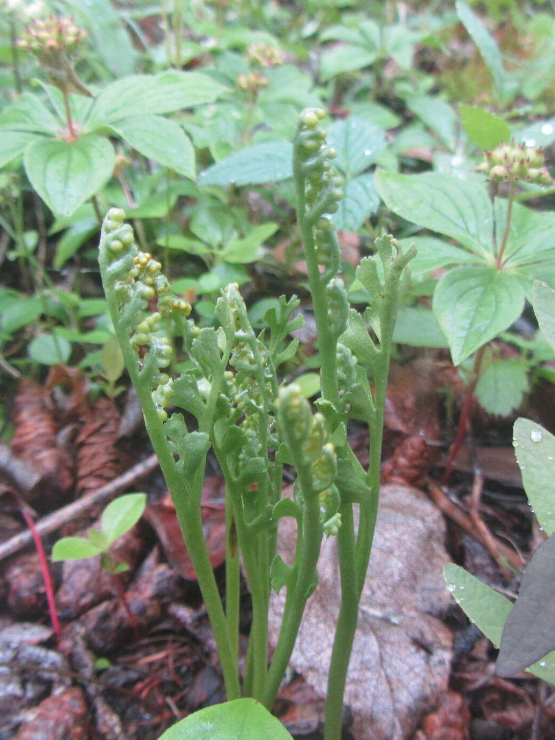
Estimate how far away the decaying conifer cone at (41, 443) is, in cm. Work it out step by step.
Edges: (20, 380), (58, 503)
Real size ≈ 5.0 cm
Apparent size = √((58 − 20)² + (503 − 380)²) = 129 px
Focal length ≈ 860 px
Depth = focal length × real size ÷ apparent size = 860 × 5.0 ÷ 129 = 33.3 cm
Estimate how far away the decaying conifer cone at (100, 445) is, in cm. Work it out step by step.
Edges: (97, 400), (98, 488)
Real size ≈ 3.4 cm
Apparent size = √((98 − 97)² + (488 − 400)²) = 88 px
Depth = focal length × real size ÷ apparent size = 860 × 3.4 ÷ 88 = 33.2 cm
